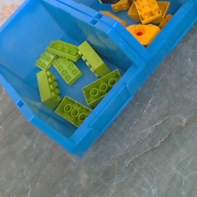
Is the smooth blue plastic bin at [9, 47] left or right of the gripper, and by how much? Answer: 0.135 m left, approximately.
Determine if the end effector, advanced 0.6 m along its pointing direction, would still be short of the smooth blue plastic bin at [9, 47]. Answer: No
